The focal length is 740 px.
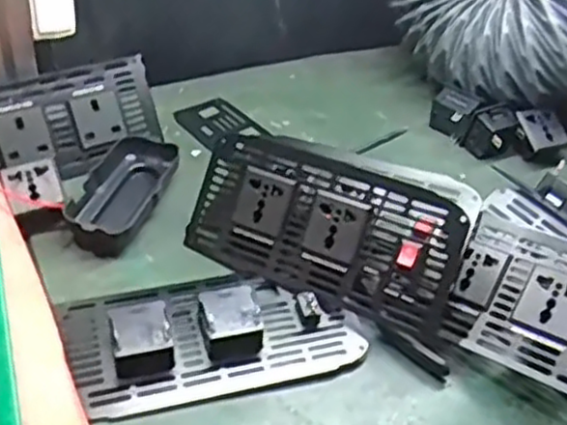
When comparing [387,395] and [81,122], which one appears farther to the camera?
[81,122]

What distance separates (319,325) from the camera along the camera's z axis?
48.8 cm

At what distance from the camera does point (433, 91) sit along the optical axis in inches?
26.78

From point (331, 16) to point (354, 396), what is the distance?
1.296 ft

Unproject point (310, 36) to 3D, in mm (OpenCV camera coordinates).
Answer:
(27, -174, 722)

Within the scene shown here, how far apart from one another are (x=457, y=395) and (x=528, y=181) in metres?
0.240

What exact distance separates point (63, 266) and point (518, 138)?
15.30 inches

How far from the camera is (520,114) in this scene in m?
0.634

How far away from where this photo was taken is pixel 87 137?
0.583 m

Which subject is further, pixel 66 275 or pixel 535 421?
pixel 66 275

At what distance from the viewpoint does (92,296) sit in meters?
0.491

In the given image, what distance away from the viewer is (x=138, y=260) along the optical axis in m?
0.523

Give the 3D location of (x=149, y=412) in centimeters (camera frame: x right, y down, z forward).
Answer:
(-7.7, 11.5, 43.2)

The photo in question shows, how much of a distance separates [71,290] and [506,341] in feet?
0.926

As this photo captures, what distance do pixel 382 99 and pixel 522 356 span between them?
326mm

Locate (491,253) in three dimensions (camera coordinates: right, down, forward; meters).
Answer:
(0.137, 0.027, 0.487)

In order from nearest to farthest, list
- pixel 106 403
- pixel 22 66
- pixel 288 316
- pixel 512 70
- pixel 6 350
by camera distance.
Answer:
1. pixel 6 350
2. pixel 106 403
3. pixel 288 316
4. pixel 22 66
5. pixel 512 70

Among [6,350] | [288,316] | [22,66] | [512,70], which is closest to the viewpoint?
[6,350]

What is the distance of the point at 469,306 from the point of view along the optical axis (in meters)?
0.479

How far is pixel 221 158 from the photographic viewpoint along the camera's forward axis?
52.9cm

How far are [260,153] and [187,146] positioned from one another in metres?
0.134

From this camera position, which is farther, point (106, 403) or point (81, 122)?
point (81, 122)

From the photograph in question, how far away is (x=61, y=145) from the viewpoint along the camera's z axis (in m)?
0.576
